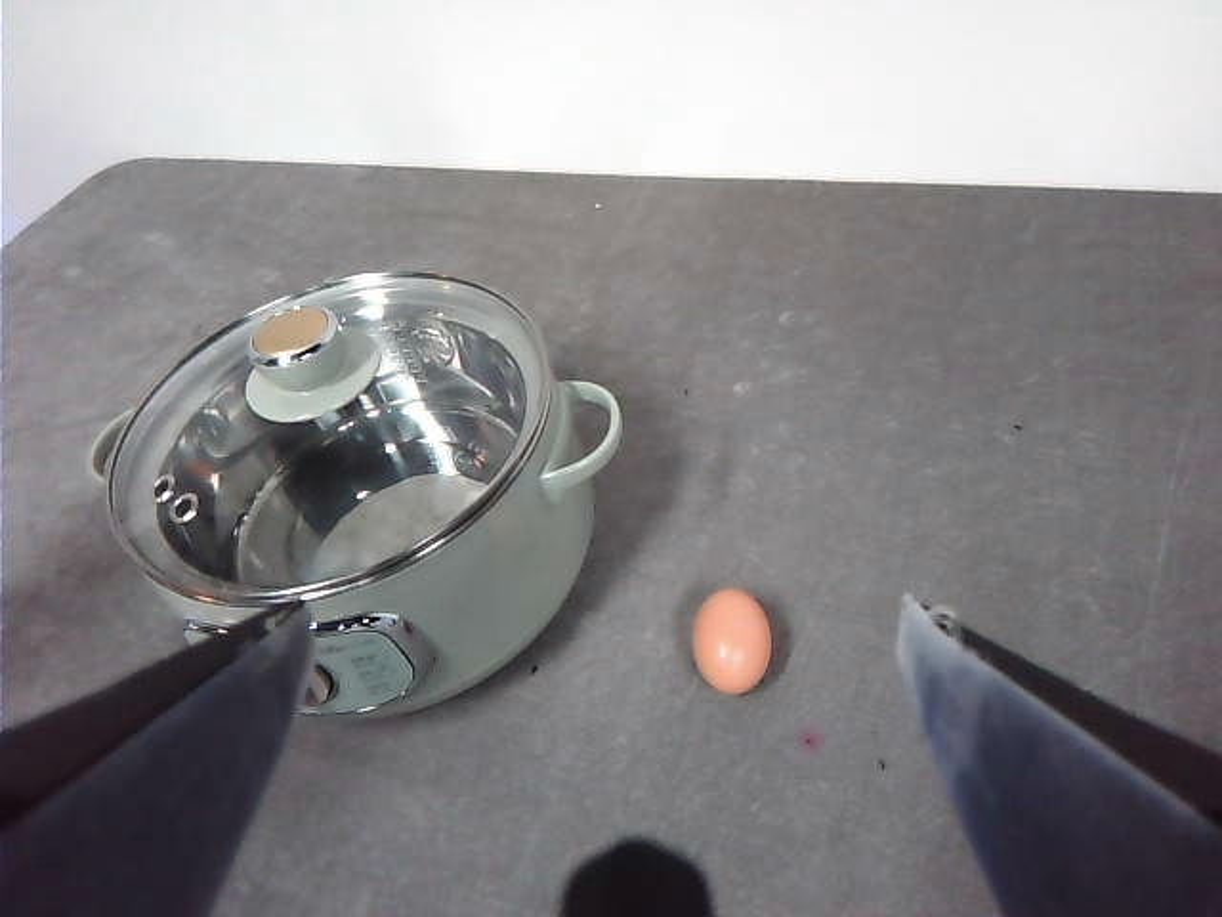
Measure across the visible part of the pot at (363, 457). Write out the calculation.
Physical span ≈ 24.5 cm
Edge pixels: (229, 327), (520, 651)
Apparent span = √((520 - 229)² + (651 - 327)²) = 435 px
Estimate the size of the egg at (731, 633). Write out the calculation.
Physical span ≈ 5.4 cm
Edge pixels: (731, 589), (731, 692)
Apparent span = 692 - 589 = 103 px
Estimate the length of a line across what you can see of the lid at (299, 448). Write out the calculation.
Physical span ≈ 23.1 cm
Edge pixels: (112, 515), (544, 362)
Apparent span = √((544 - 112)² + (515 - 362)²) = 458 px
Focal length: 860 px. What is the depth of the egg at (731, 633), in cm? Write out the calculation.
Distance = focal length · physical span / apparent span = 860 · 5.4 / 103 = 45.1 cm
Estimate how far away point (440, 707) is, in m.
0.487
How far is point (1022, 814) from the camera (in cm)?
10.4
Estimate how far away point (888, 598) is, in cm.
48.9
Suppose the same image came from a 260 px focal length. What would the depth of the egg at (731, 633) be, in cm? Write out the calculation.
Distance = focal length · physical span / apparent span = 260 · 5.4 / 103 = 13.6 cm
